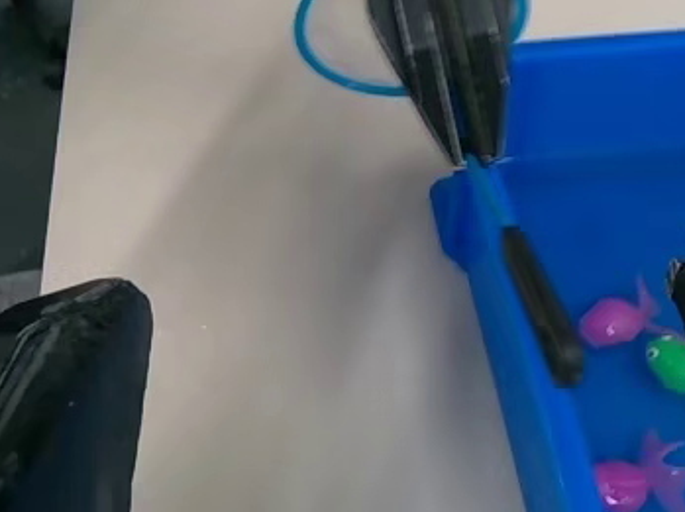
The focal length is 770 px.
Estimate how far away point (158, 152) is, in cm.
36.8
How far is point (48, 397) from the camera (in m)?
0.066
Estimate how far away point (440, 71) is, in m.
0.169
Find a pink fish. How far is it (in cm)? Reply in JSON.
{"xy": [623, 481], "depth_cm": 25.4}
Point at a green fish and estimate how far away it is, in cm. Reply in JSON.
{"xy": [670, 358], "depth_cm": 27.4}
